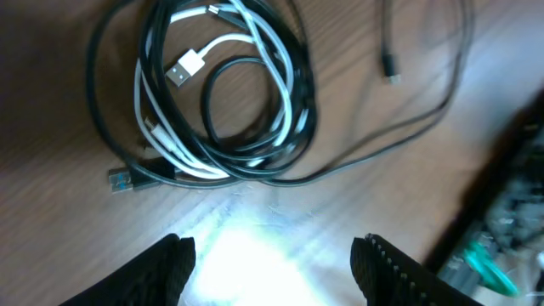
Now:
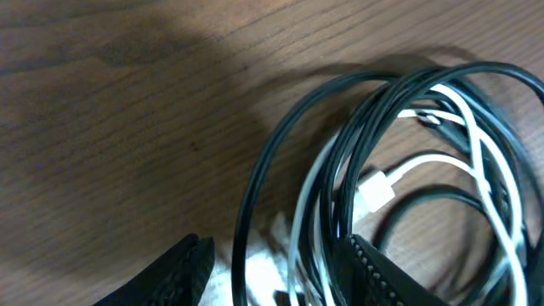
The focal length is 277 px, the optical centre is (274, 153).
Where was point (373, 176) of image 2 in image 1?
[186, 53]
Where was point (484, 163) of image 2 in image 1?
[259, 33]
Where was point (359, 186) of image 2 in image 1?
[178, 61]
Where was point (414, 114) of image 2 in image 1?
[205, 10]
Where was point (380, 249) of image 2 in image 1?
[208, 102]
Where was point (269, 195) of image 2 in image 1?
[120, 78]
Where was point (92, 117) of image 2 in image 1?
out of view
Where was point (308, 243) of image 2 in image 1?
[150, 98]
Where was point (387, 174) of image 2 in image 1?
[198, 52]
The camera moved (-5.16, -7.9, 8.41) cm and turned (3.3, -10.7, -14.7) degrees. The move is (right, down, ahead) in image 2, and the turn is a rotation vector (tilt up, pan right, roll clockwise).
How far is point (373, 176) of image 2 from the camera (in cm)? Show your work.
Match in image 1: (186, 53)
Lens distortion: small
Corrected for the turn = (186, 53) rotated by (-3.3, 10.7, 14.7) degrees = (265, 62)
Parallax in y = 62 - 176 = -114 px
Pixels from centre = 62 - 153 = -91 px
Depth = (focal length * move down - pixels from centre * move ahead) / parallax = (277 * (-7.9) - (-91) * 8.41) / (-114) = (-2188.3 - (-765.31)) / (-114) = -1422.99 / (-114) = 12.5 cm
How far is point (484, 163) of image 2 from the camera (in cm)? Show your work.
Match in image 1: (259, 33)
Lens distortion: small
Corrected for the turn = (259, 33) rotated by (-3.3, 10.7, 14.7) degrees = (339, 56)
Parallax in x = 339 - 484 = -145 px
Pixels from centre = 339 - 274 = 65 px
Depth = (focal length * move right - pixels from centre * move ahead) / parallax = (277 * (-5.16) - 65 * 8.41) / (-145) = (-1429.32 - 546.65) / (-145) = -1975.97 / (-145) = 13.6 cm
